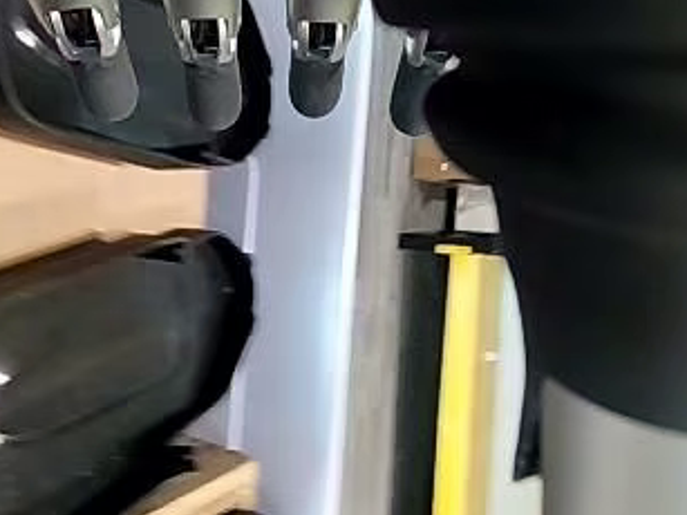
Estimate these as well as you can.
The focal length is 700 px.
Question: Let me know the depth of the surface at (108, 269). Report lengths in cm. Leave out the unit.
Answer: 34

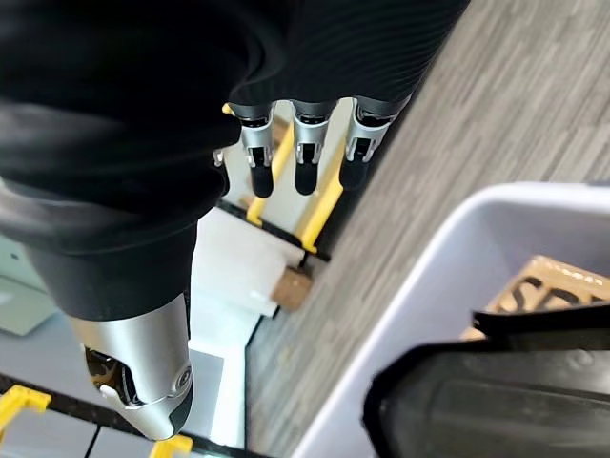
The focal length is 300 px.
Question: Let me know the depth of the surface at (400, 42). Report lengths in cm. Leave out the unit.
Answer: 7

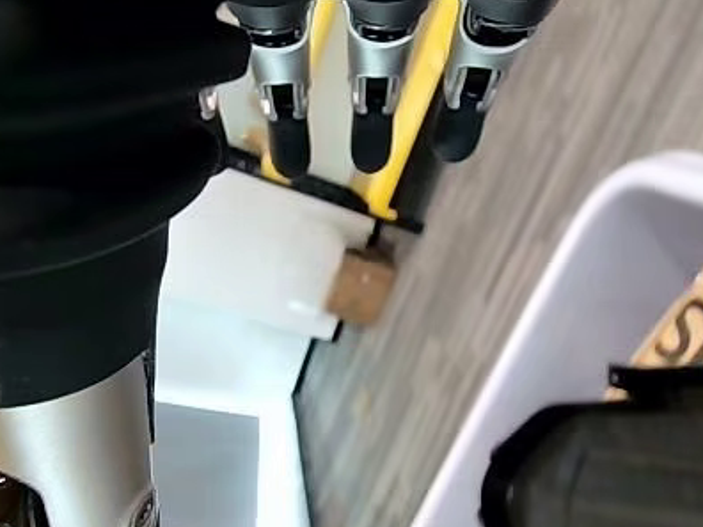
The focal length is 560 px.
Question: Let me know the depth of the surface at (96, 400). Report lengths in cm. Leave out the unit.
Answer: 7

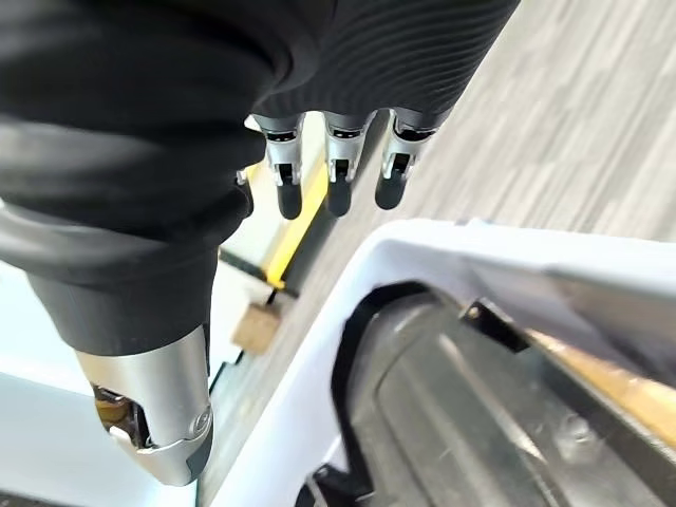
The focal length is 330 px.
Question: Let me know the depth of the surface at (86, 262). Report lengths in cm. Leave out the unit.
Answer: 5

